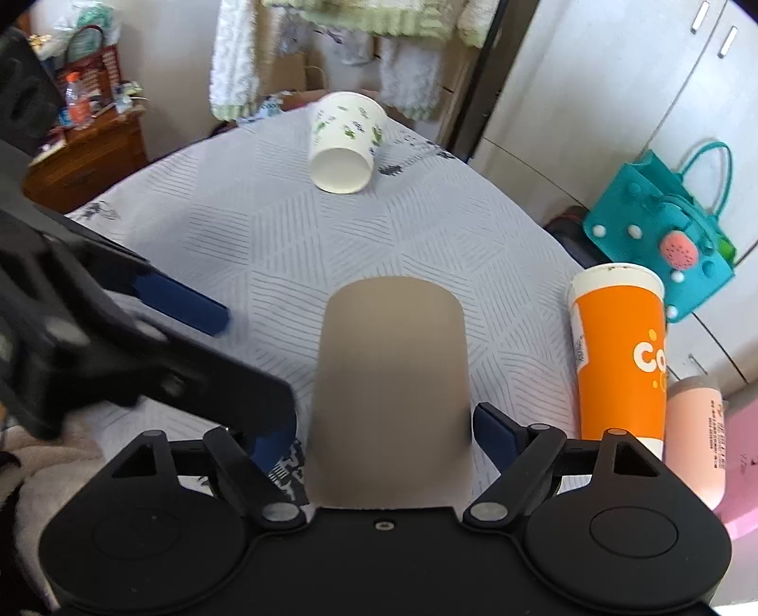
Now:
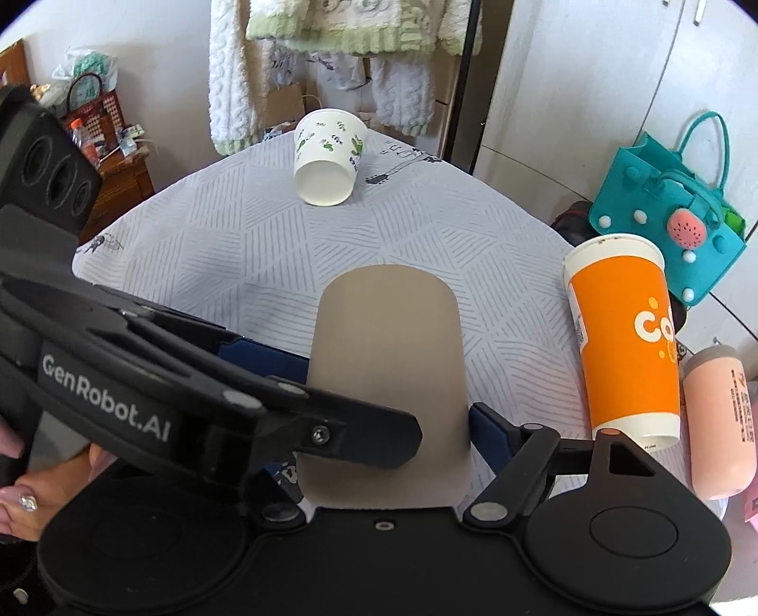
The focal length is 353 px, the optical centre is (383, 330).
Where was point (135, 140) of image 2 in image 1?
[131, 97]
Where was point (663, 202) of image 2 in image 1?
[659, 220]
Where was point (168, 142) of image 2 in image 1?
[164, 102]
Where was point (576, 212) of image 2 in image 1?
[571, 216]
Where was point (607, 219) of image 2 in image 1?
[601, 229]
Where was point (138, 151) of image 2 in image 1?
[133, 109]
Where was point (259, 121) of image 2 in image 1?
[261, 88]
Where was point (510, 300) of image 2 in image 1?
[515, 311]
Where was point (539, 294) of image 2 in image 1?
[542, 307]
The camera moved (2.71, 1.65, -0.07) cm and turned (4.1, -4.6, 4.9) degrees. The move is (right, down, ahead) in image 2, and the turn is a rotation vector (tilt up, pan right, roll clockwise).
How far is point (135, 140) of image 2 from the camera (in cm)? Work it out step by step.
Same point in image 1: (131, 97)
Lens distortion: too large to triangulate
Estimated depth ≈ 74.5 cm
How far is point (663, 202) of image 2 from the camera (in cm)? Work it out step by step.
Same point in image 1: (659, 220)
Lens distortion: too large to triangulate
Estimated depth ≈ 43.6 cm
